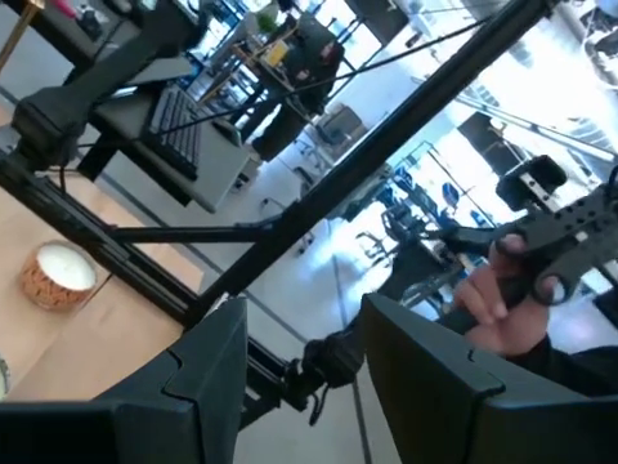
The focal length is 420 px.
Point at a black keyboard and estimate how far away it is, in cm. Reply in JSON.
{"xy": [174, 143], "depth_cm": 96.0}
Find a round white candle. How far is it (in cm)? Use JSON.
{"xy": [66, 266], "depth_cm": 37.6}
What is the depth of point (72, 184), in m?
0.75
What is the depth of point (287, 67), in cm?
374.6
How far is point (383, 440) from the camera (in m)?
2.75
